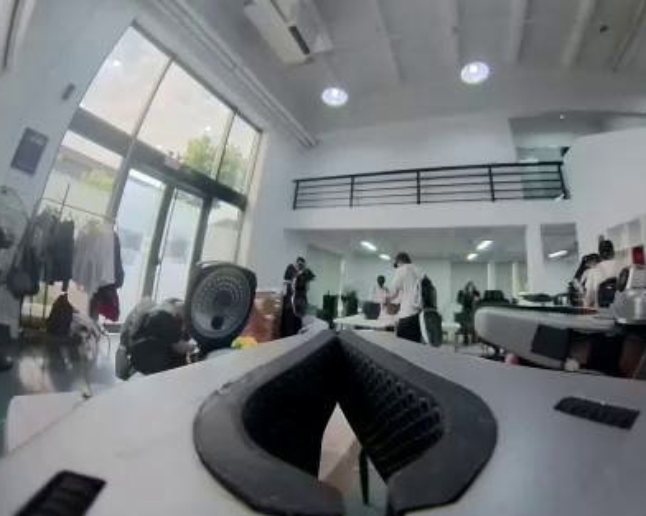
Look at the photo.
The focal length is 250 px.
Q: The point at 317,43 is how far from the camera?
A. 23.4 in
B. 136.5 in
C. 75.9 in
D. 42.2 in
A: B
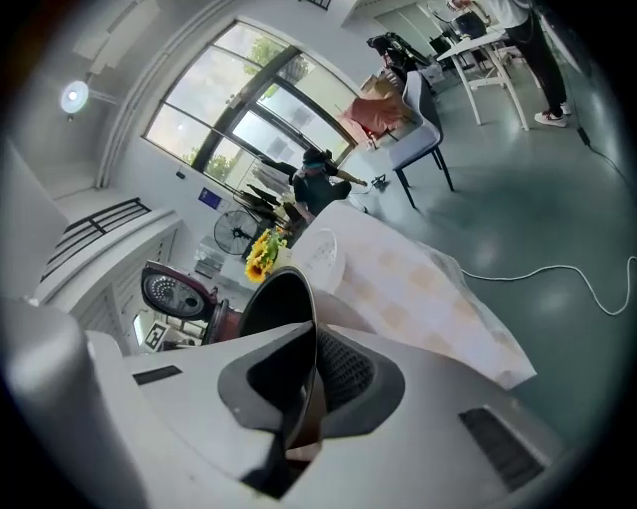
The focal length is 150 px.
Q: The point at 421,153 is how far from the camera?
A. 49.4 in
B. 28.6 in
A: B
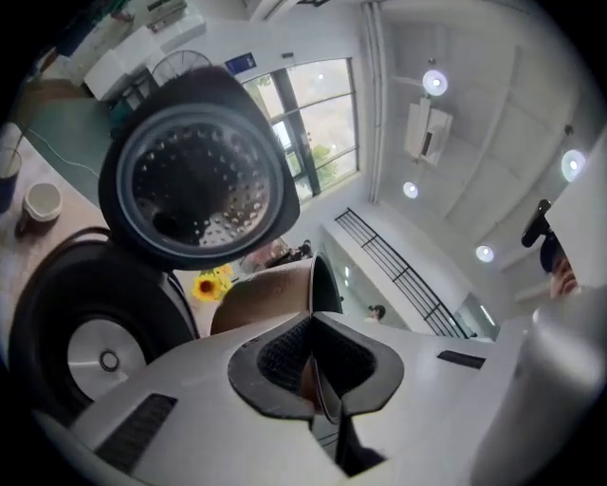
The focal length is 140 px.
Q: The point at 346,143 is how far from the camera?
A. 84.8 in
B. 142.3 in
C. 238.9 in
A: B
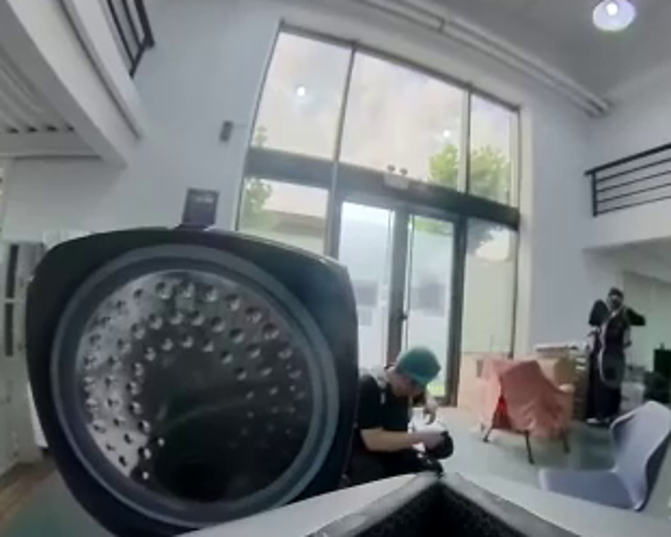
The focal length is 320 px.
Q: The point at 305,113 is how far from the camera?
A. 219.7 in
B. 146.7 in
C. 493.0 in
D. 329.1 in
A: B
